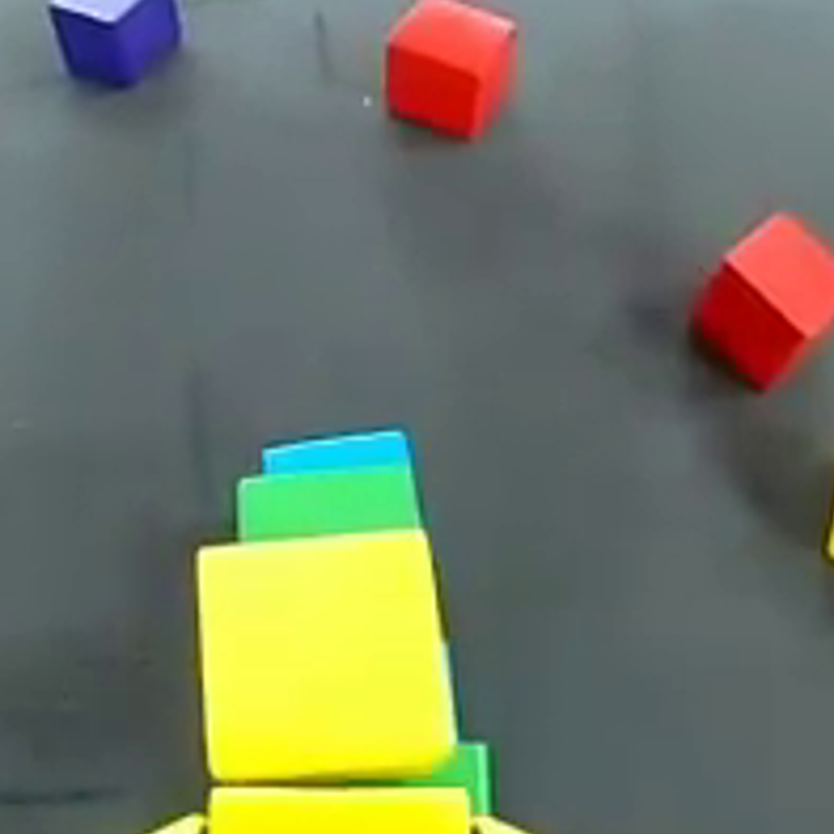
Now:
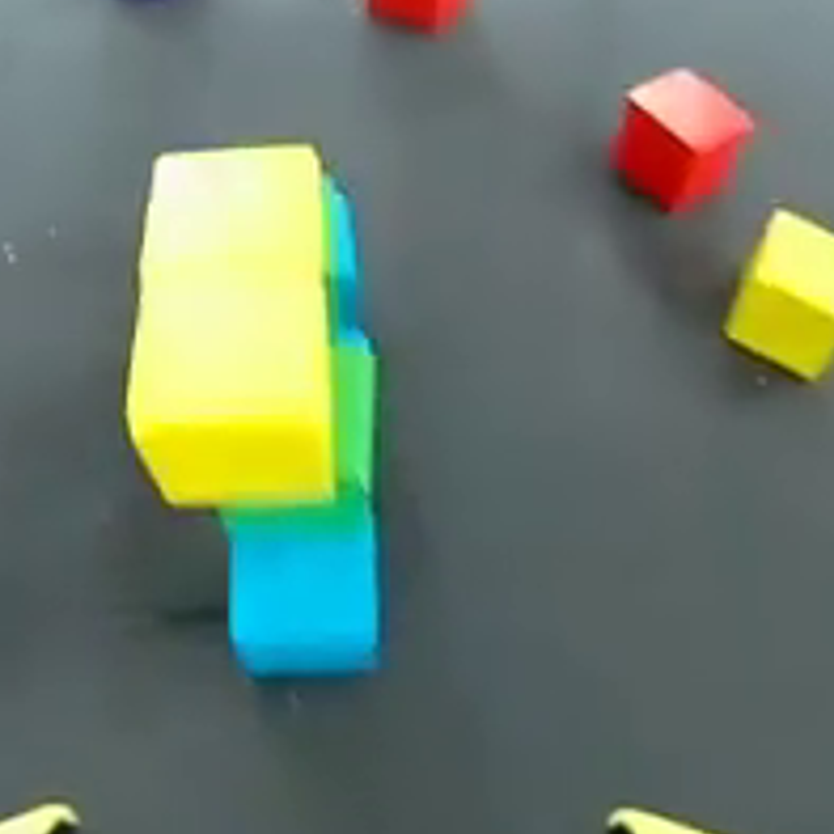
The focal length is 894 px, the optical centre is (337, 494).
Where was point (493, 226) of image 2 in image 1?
[558, 416]
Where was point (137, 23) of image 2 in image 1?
[103, 118]
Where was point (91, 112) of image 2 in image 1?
[53, 249]
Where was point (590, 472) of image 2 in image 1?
[680, 738]
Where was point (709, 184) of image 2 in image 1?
[806, 358]
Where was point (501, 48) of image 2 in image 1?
[547, 159]
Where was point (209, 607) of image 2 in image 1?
out of view
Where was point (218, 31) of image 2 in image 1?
[201, 127]
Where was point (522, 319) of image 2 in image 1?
[599, 545]
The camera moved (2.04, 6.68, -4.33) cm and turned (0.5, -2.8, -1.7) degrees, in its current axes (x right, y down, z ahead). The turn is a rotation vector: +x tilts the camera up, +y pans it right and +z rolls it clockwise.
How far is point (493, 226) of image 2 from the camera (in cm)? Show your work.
Same point in image 1: (558, 416)
Lens distortion: too large to triangulate
Depth ≈ 26.5 cm
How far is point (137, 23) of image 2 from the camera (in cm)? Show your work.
Same point in image 1: (103, 118)
Lens distortion: too large to triangulate
Depth ≈ 31.8 cm
